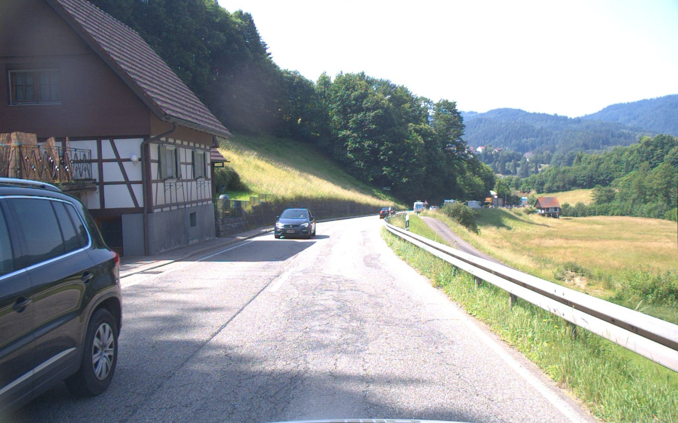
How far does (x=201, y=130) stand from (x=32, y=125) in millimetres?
5756

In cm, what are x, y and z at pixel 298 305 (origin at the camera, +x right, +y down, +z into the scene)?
(-72, 146, 893)

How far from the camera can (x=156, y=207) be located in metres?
17.6

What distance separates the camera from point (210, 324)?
24.2 ft

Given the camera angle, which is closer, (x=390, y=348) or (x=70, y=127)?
(x=390, y=348)

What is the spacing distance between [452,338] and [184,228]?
605 inches

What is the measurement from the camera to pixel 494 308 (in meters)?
7.97

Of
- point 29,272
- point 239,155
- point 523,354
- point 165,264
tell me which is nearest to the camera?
point 29,272

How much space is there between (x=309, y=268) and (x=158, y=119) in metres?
7.15

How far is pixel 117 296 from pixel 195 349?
1.44 metres

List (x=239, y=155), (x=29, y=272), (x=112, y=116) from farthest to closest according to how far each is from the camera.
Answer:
(x=239, y=155) → (x=112, y=116) → (x=29, y=272)

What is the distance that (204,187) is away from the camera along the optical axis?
77.7 feet

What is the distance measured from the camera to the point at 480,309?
8.47m

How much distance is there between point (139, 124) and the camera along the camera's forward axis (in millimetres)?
17108

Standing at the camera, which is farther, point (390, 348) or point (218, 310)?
point (218, 310)

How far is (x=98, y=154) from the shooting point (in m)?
17.2

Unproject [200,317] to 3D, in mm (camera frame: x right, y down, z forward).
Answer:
(-1984, 1447, 7873)

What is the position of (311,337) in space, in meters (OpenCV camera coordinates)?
(-0.39, 1.46, 6.72)

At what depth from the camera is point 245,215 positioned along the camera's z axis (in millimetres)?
34826

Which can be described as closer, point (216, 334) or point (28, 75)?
point (216, 334)

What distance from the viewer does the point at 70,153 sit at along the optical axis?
16.0 m

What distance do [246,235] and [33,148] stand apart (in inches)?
605

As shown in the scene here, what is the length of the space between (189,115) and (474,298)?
44.3 ft
